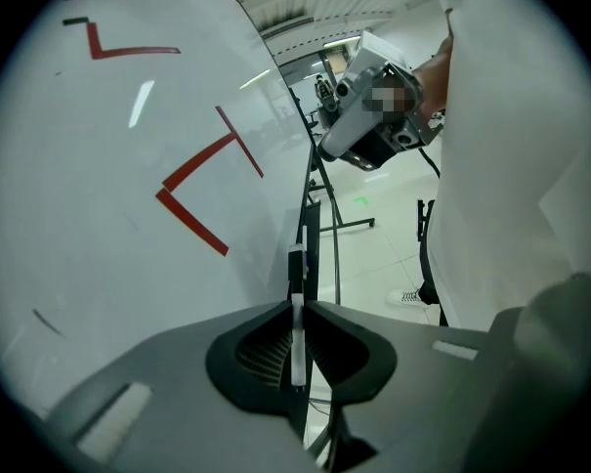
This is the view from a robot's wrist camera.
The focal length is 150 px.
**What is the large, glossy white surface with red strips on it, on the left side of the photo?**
A whiteboard

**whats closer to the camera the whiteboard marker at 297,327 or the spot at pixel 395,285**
whiteboard marker at 297,327

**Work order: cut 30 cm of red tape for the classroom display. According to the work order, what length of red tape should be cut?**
The work order calls for 30 cm of red tape.

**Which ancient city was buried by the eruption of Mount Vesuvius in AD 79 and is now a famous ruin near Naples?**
Pompeii

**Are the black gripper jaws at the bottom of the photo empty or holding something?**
The jaws are holding a slim white object.

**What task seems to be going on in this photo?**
A gripper seems to be picking up or placing a marker at the edge of a whiteboard.

